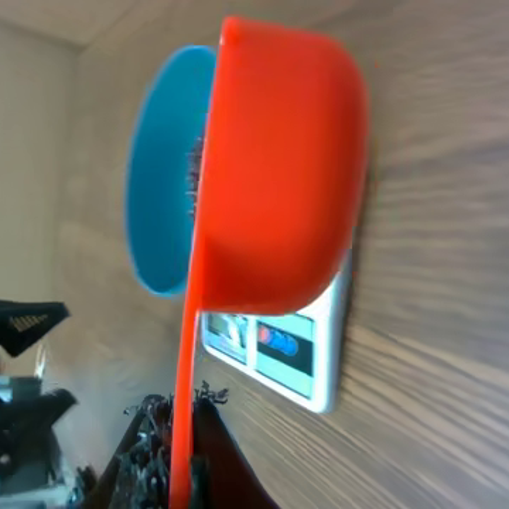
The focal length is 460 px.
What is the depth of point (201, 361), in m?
0.452
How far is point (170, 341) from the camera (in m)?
0.515
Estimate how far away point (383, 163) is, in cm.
28.3
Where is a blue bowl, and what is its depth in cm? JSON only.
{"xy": [176, 105], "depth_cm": 35.9}
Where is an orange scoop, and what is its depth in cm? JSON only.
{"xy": [283, 170], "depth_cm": 9.4}
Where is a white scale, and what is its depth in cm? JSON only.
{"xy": [283, 348], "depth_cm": 32.1}
